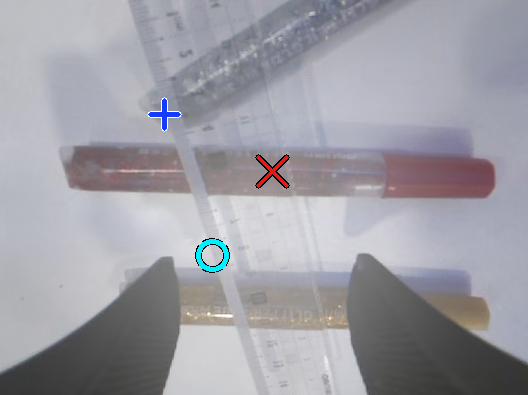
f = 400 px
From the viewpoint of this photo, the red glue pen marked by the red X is 12.3 cm away.
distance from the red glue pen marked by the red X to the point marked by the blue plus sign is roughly 3.6 cm
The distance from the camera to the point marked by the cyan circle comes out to 13.5 cm.
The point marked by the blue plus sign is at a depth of 11.7 cm.
